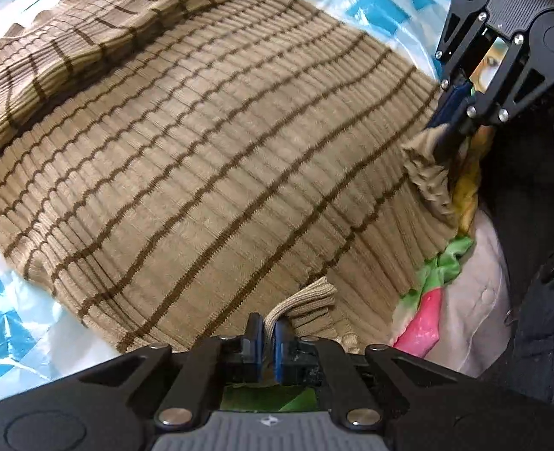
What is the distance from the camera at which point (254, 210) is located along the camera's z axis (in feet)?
0.596

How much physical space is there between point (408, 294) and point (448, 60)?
0.181 meters

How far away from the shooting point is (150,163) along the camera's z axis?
0.186 m

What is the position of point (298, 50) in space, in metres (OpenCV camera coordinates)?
(0.019, -0.150, 0.244)

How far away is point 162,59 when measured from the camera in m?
0.230

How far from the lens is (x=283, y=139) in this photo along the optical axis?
0.666ft

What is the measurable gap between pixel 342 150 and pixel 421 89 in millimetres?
124

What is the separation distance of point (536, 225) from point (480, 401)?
18.4 centimetres

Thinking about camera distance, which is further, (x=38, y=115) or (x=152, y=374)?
(x=38, y=115)

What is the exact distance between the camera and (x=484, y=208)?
0.231 metres

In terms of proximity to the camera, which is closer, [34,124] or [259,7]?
[34,124]

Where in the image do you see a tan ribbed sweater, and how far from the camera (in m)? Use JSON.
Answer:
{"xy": [202, 163], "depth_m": 0.189}

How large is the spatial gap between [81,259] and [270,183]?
0.392 feet

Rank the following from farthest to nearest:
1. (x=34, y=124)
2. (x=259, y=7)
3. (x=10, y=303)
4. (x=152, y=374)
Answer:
(x=259, y=7) → (x=34, y=124) → (x=10, y=303) → (x=152, y=374)

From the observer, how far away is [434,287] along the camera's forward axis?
0.664 ft

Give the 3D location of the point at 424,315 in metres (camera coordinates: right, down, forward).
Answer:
(0.099, 0.058, 0.191)

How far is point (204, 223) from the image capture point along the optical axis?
0.175 meters

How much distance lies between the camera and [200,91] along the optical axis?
213 millimetres
